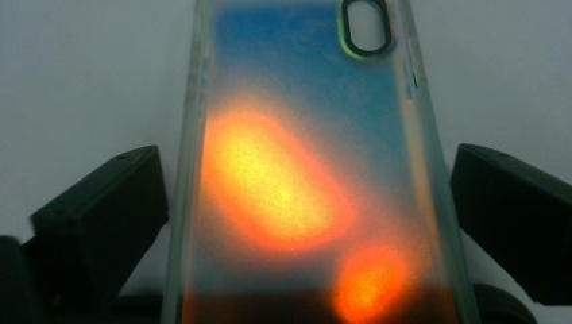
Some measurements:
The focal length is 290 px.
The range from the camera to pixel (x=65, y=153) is ten centimetres.
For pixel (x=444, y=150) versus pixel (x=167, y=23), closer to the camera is pixel (x=444, y=150).
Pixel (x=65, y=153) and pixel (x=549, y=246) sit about fourteen centimetres from each other.
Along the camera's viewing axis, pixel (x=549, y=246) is six centimetres out.
